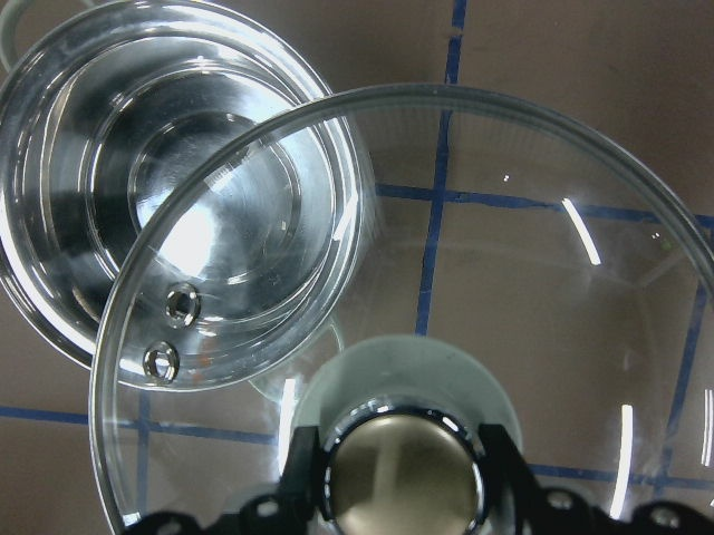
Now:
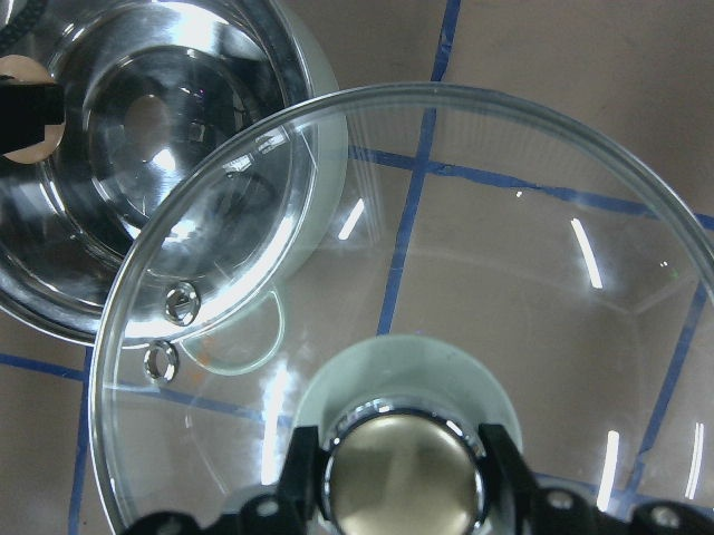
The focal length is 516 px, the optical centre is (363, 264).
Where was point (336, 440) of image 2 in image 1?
moved
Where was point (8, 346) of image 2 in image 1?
[62, 401]
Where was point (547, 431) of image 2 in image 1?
[579, 429]
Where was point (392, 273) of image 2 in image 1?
[420, 296]
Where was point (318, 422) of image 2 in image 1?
moved
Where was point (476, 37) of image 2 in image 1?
[478, 77]
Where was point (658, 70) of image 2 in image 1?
[642, 92]
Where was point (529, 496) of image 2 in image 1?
on the gripper
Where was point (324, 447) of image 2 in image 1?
moved
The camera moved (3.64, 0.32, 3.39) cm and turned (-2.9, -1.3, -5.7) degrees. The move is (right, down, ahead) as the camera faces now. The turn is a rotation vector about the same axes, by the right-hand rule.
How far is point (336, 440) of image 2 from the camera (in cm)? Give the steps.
Match in image 1: it moved, so can't triangulate
Estimated depth ≈ 13.8 cm
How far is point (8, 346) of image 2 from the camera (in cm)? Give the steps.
Match in image 1: (62, 401)
Lens distortion: small
Corrected for the turn = (62, 401) rotated by (2.9, 1.3, 5.7) degrees = (70, 343)
Parallax in x = 70 − 8 = 62 px
Pixels from centre = 70 − 363 = -293 px
Depth = (focal length × move right − pixels from centre × move ahead) ÷ parallax = (516 × 3.64 − (-293) × 3.39) ÷ 62 = (1878.24 − (-993.27)) ÷ 62 = 2871.51 ÷ 62 = 46.3 cm
